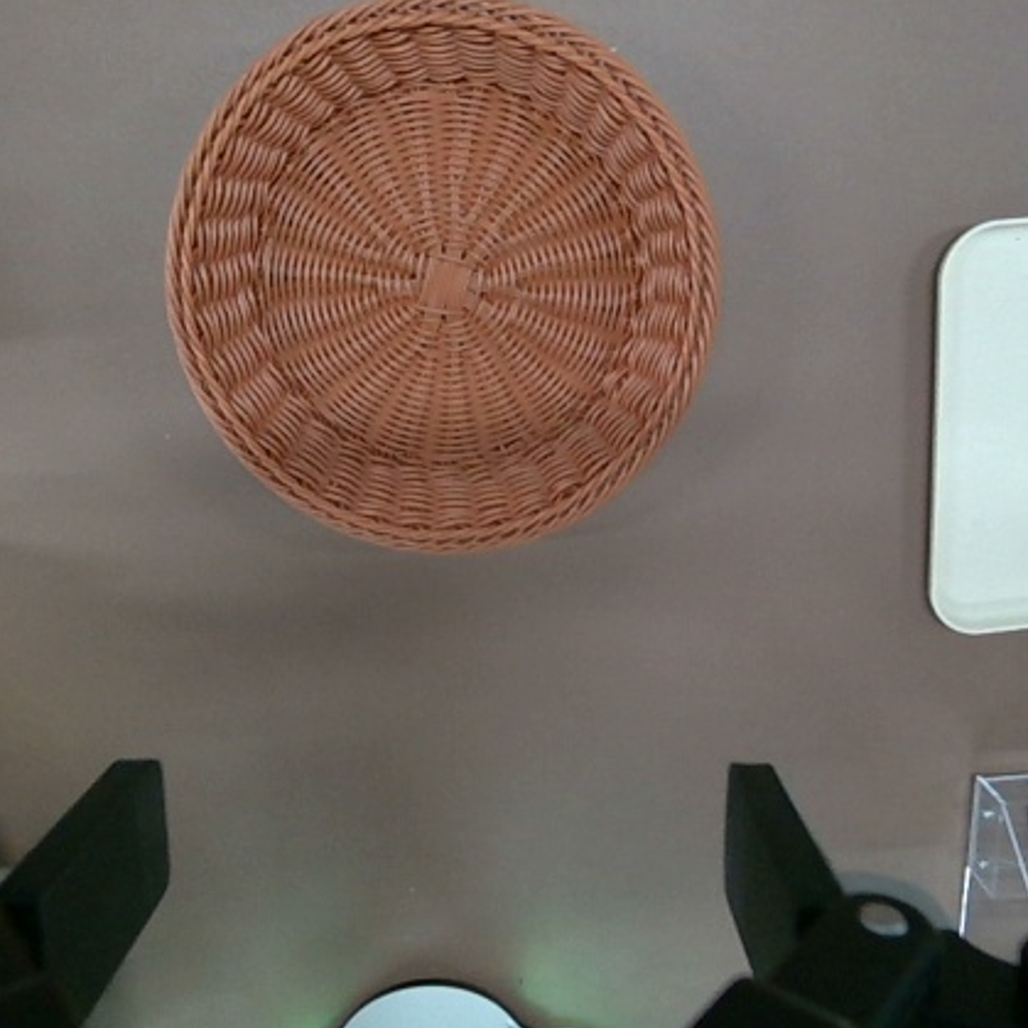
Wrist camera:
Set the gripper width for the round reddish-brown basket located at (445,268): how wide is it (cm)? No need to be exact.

29 centimetres

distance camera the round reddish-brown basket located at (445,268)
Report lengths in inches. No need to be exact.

21 inches

